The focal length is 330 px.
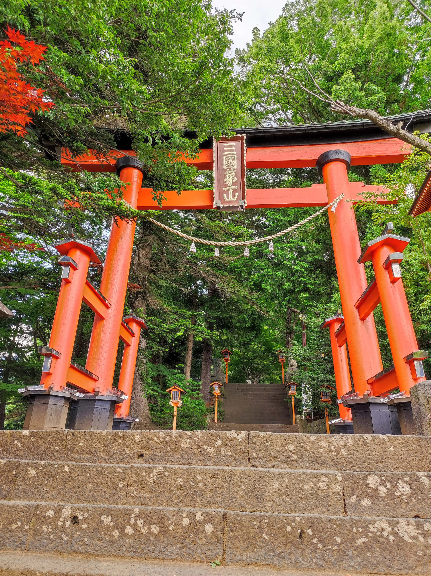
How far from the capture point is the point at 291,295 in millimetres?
11828

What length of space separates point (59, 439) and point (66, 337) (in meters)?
1.93

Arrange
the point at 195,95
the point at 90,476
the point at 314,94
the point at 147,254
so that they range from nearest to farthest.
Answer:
the point at 90,476 → the point at 314,94 → the point at 195,95 → the point at 147,254

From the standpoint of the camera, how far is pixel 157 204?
6.48 meters

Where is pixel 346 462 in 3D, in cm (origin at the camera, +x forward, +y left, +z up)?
(212, -84, -111)

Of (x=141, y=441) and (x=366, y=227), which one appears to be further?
(x=366, y=227)

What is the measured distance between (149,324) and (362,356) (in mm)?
5072

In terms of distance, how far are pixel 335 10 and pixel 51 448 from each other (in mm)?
18322

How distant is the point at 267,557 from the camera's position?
1.73m

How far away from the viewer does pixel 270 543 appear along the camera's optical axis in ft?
5.79

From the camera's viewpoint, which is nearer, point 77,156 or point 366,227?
point 77,156

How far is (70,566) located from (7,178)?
193 inches

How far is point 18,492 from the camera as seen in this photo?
2.15 metres

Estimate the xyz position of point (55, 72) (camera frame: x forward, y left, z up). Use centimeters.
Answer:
(382, 184, 248)

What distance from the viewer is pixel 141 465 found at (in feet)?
6.93

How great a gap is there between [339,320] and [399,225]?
3149 mm

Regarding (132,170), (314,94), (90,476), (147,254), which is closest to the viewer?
(90,476)

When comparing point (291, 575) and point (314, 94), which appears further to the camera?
point (314, 94)

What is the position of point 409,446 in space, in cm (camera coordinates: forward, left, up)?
(214, -125, -102)

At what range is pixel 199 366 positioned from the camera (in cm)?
1580

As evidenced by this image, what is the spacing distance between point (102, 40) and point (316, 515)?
5.36 meters

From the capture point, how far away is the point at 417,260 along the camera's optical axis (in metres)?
6.06

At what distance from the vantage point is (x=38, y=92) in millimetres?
3852
